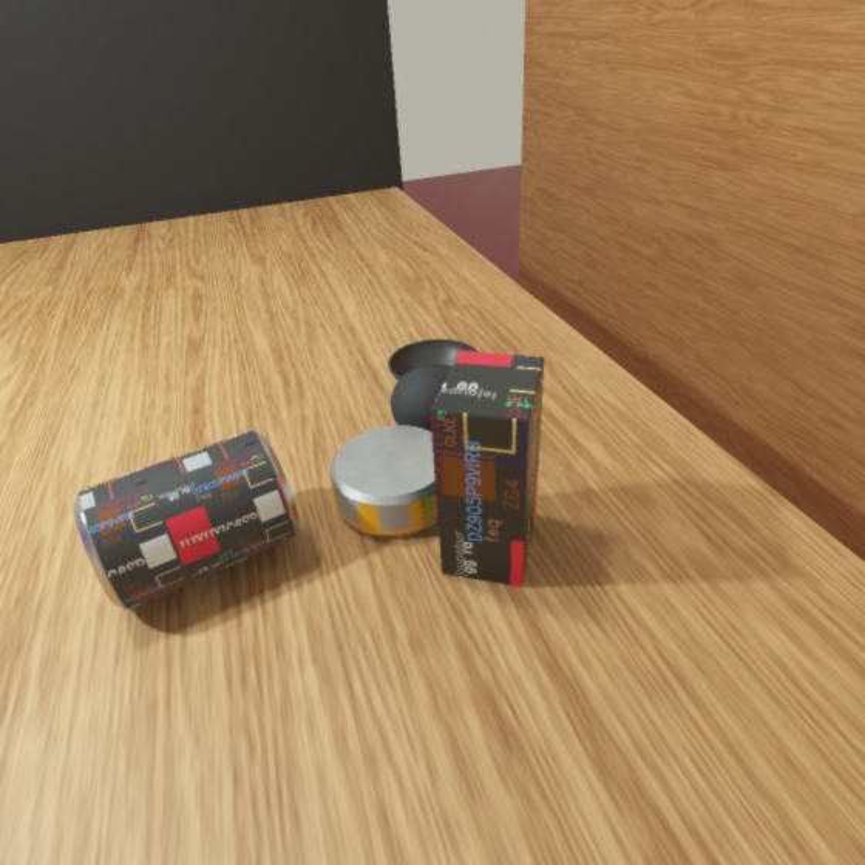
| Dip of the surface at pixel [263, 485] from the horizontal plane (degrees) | 50 |
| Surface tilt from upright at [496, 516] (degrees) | 0 |
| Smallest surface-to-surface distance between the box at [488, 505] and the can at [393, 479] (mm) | 6 |
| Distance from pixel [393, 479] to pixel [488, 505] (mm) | 85 |
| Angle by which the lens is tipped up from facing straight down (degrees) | 55 |
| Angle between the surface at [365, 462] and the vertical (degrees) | 90 |
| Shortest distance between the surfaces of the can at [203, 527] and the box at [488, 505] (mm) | 89 |
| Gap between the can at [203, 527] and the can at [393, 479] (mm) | 30 |
